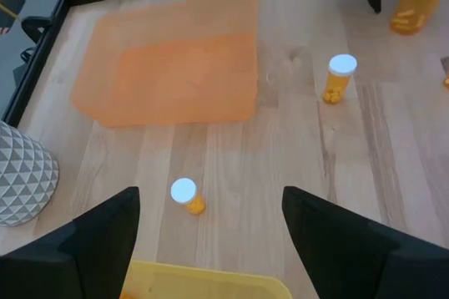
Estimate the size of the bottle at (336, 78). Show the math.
True size ≈ 6.3 cm
Opposite edges: (326, 102), (347, 54)
Size in the image = √((347 - 326)² + (102 - 54)²) = 52 px
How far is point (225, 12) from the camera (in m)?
0.413
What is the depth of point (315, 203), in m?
0.087
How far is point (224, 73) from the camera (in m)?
0.404
